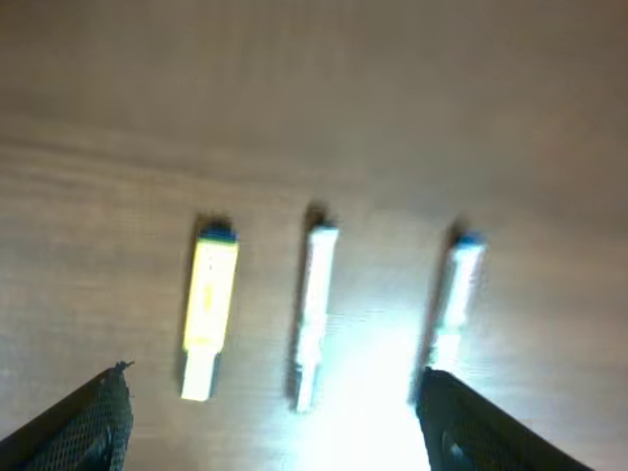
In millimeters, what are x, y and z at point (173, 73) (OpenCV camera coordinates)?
(-88, -100, 256)

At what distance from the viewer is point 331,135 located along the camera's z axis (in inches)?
11.06

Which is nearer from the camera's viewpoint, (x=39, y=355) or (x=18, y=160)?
(x=18, y=160)

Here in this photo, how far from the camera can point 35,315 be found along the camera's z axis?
0.265 meters

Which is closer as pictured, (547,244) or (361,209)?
(361,209)

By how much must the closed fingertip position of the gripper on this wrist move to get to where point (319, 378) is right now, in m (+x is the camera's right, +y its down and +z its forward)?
(0.012, 0.070, 0.216)

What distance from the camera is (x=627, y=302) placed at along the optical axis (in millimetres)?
346

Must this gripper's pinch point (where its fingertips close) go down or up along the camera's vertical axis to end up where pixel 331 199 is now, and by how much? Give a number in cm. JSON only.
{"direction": "up", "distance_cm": 5.9}

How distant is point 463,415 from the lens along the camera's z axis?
0.076 meters

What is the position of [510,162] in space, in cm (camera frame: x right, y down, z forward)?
(13.6, -5.1, 30.7)

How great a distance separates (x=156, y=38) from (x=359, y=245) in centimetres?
18.6

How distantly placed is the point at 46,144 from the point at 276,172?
145 mm

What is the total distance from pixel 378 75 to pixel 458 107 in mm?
60

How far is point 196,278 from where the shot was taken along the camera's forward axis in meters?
0.268

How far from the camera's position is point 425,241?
1.004 feet

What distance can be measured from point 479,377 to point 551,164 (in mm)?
165

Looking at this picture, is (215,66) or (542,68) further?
(542,68)

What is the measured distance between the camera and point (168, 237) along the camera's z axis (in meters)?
0.272

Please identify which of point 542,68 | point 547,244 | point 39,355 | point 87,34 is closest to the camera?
point 87,34

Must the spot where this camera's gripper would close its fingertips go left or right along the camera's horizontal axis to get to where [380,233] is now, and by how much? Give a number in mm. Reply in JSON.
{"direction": "right", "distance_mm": 53}

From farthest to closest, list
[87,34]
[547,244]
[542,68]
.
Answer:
1. [547,244]
2. [542,68]
3. [87,34]

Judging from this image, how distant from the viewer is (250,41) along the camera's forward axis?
0.261m

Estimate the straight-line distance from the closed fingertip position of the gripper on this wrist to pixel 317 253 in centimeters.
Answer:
18.7

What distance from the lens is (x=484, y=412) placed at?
0.074 meters

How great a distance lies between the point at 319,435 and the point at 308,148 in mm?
210

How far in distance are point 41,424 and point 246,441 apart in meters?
0.275

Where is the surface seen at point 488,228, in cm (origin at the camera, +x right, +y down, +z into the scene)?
(12.3, -0.5, 31.3)
